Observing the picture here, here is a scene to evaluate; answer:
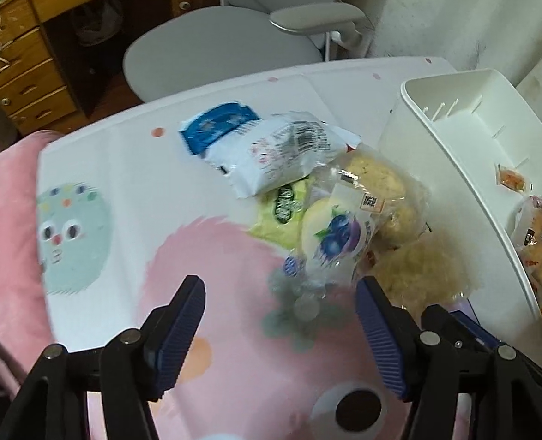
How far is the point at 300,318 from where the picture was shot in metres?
0.22

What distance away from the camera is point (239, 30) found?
0.65 metres

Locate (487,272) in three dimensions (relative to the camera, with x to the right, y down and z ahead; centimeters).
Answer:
(18.6, 4.7, 19.0)

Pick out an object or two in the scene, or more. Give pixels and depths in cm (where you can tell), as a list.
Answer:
- wooden desk (61, 2)
- cartoon-print table (130, 182): 24.7 cm

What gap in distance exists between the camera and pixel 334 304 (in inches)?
8.79

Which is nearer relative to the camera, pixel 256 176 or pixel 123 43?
pixel 256 176

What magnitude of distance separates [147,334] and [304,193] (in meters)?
0.18

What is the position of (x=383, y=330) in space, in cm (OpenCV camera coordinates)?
(3.7, 3.7, 8.4)

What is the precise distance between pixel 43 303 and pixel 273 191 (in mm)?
245

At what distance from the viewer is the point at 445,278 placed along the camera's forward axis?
0.601ft

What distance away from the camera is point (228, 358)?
0.658ft

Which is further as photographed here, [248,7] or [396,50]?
[248,7]

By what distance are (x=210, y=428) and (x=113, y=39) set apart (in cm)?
153.2

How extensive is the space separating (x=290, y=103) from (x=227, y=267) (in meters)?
0.19

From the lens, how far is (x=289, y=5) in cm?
56.3

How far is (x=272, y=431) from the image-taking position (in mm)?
179

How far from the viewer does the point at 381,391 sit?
0.20m
